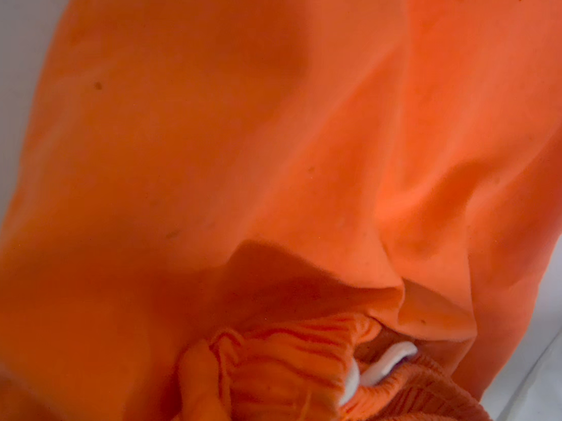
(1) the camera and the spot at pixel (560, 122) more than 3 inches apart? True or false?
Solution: true
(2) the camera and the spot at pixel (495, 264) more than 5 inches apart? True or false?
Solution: true
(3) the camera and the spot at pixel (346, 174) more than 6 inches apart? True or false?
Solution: false
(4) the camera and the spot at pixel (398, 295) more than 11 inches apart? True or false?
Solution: false
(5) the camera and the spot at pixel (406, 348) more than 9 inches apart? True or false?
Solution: false
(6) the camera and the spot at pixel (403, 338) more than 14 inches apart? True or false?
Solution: false
